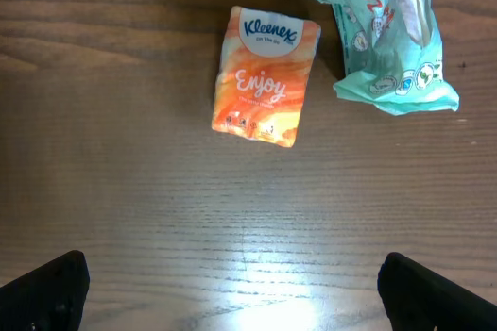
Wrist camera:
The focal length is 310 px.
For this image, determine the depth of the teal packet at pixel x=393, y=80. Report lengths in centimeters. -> 15.9
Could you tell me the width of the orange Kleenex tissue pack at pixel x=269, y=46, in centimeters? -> 5.0
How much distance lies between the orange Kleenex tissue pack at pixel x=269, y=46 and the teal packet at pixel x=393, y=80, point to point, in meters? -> 0.068
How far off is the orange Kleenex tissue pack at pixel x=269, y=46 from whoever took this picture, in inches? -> 6.8
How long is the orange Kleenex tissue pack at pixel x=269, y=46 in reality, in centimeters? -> 7.1
